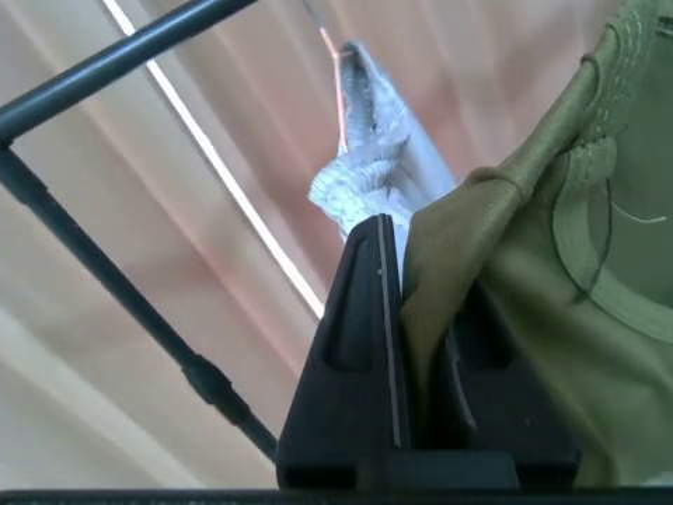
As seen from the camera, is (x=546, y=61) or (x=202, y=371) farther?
(x=546, y=61)

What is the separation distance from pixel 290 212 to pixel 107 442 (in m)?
0.575

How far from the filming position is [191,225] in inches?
27.90

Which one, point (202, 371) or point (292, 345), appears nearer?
point (202, 371)

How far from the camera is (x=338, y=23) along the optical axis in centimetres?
60.9

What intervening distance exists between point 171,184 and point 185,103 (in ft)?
0.419

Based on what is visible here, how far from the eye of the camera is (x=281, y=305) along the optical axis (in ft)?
2.644

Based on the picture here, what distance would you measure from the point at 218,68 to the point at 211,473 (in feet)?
2.682

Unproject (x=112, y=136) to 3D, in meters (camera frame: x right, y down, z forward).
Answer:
(-0.301, -0.157, 0.626)

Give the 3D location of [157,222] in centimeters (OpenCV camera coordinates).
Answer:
(-26.9, -4.6, 69.9)

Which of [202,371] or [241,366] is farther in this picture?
[241,366]

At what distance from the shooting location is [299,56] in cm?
60.8

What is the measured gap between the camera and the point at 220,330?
81.0cm

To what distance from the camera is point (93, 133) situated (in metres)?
0.621

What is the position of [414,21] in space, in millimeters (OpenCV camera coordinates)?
(109, -325, 624)

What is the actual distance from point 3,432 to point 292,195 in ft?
2.085

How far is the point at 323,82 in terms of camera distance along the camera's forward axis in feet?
2.066

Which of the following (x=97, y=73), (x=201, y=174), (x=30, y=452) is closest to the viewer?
(x=97, y=73)

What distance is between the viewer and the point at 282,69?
612 mm

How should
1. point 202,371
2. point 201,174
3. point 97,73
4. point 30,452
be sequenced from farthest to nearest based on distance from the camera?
point 30,452, point 201,174, point 202,371, point 97,73

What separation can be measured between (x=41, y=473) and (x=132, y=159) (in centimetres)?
62.0

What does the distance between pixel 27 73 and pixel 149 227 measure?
24.1 centimetres

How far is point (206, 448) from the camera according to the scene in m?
0.944
